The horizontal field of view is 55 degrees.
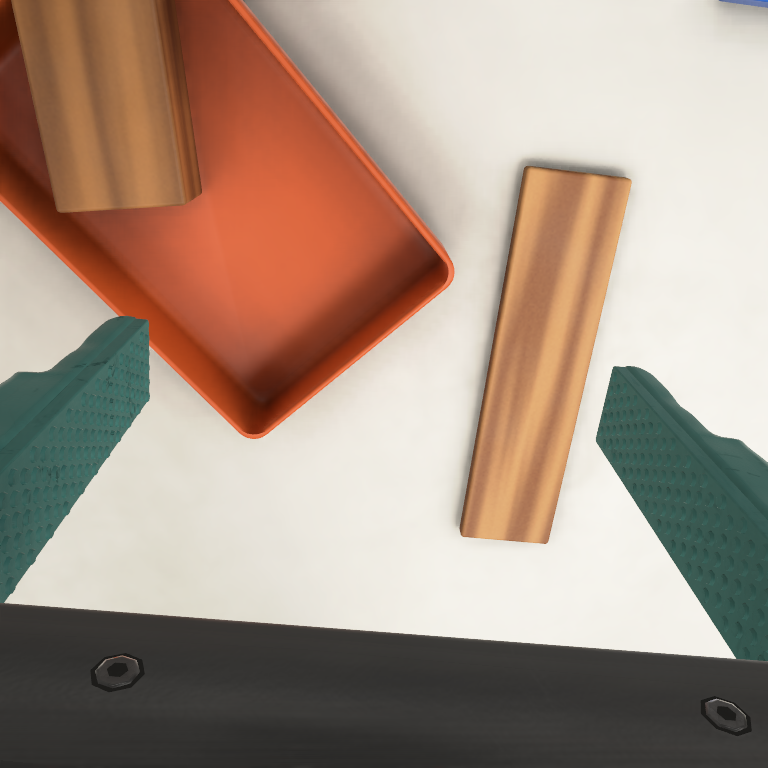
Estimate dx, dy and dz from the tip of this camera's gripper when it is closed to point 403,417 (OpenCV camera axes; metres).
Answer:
(0.012, 0.020, 0.222)

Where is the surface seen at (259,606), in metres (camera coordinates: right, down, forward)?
(-0.081, 0.144, 0.477)

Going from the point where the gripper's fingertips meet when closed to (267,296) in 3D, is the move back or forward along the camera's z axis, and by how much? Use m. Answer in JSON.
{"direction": "forward", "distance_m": 0.190}

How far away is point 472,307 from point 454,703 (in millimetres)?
348

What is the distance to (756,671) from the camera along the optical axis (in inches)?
3.09

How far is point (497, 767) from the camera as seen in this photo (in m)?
0.06

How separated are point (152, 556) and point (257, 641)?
41.6 centimetres

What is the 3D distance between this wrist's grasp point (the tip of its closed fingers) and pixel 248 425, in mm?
196

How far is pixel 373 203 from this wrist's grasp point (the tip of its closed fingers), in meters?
0.20

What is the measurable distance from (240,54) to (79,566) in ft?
1.04

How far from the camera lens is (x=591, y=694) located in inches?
2.86

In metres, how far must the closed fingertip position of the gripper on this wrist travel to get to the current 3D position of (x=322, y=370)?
0.18

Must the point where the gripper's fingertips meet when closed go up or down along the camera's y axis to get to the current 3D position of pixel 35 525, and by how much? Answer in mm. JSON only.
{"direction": "down", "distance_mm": 27}

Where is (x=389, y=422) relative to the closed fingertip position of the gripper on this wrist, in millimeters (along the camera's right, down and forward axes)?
(4, 23, 223)

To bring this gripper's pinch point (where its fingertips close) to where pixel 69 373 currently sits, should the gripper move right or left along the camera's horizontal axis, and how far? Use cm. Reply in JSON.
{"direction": "left", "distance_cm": 6.6}

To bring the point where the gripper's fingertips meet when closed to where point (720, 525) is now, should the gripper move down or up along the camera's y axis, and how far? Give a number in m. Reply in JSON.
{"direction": "down", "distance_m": 0.028}

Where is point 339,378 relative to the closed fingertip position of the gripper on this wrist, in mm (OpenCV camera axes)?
(-24, -3, 212)

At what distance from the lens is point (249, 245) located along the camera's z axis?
38.8 cm

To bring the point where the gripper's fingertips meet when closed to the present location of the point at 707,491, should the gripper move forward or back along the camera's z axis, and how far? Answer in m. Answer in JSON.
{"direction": "back", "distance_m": 0.059}

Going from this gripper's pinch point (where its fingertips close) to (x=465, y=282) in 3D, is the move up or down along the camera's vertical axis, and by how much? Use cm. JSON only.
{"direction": "up", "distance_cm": 5.5}
